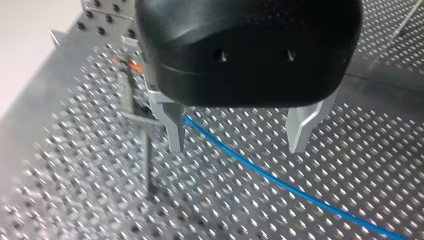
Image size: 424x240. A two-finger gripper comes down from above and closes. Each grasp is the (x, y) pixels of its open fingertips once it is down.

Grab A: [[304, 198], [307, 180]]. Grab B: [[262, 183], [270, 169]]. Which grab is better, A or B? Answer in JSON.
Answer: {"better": "B", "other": "off_balance"}

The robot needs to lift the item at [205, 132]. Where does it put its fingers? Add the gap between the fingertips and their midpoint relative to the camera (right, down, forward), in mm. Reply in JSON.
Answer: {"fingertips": [[239, 172], [251, 154]], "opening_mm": 30, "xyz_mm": [34, 39, 347]}

